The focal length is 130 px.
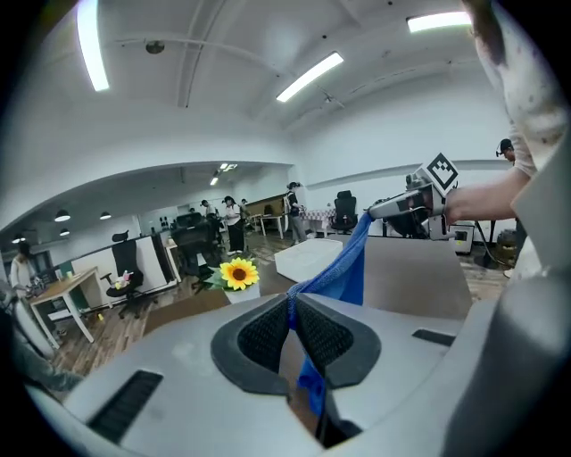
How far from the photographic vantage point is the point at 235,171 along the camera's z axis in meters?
4.949

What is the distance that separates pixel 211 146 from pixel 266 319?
9.984 feet

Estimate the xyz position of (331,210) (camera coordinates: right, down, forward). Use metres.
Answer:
(1.007, -0.427, 3.059)

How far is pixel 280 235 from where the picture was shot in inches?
162.43

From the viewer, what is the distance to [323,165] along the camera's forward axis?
3056mm

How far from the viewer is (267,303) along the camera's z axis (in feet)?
0.285

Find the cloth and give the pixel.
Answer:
(343, 269)

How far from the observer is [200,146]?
2.036 metres

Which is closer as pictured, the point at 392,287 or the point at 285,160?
the point at 392,287

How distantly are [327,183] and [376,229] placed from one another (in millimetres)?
1557

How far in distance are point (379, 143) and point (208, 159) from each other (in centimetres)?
326.9

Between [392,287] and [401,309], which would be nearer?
[401,309]

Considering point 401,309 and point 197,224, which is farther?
point 197,224

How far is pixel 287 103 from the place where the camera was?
228.4 centimetres

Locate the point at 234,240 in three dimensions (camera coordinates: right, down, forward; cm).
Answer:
(-130.7, 29.3, 311.3)

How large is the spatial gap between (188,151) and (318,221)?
3.086 meters

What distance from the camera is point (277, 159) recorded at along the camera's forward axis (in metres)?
3.173

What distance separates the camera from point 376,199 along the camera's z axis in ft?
8.028
